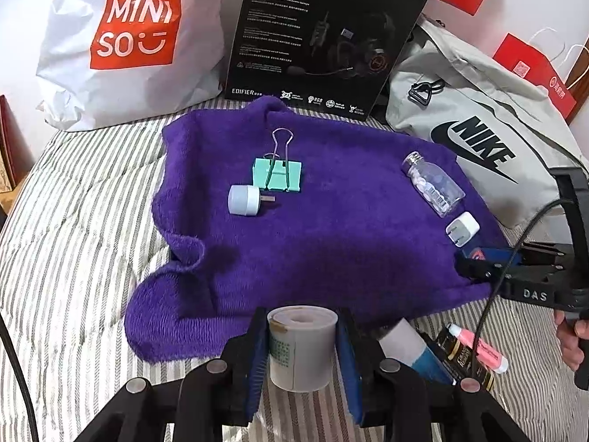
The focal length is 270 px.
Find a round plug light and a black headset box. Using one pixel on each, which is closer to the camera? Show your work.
Round plug light: pixel (244, 200), depth ≈ 19.2 cm
Black headset box: pixel (319, 28), depth ≈ 23.9 cm
Comparison: 19.2 < 23.9
Answer: round plug light
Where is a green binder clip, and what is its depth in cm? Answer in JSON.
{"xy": [278, 172], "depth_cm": 22.7}
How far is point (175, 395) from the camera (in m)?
0.067
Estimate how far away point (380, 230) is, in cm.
24.2
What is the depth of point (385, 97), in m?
0.367
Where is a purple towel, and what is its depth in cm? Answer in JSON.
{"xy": [328, 222], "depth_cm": 22.8}
